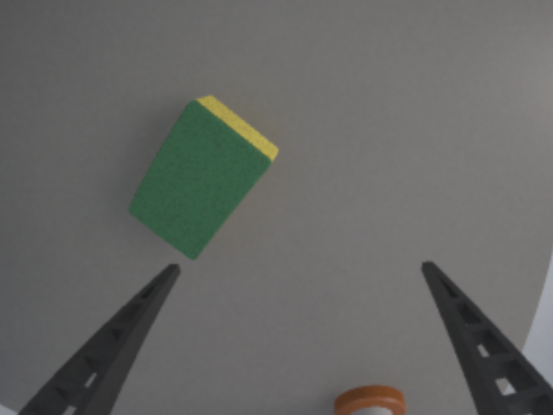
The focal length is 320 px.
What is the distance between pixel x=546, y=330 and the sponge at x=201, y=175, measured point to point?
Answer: ~200.7 centimetres
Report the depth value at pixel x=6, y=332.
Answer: ~41.2 centimetres
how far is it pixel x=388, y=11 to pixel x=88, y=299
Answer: ~39.1 centimetres
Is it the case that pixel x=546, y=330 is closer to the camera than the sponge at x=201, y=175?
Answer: no
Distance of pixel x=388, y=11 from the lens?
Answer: ~16.5 centimetres
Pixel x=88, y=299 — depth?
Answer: ~31.4 centimetres
